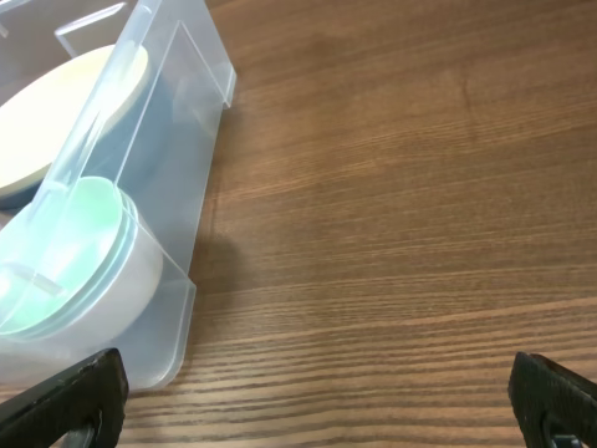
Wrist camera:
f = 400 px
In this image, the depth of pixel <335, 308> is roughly 249 mm.
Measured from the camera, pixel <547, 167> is 249 mm away.
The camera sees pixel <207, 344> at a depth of 268 mm.
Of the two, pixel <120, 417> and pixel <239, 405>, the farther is pixel <239, 405>.
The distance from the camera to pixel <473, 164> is 270 mm.
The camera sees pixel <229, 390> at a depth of 245 mm.
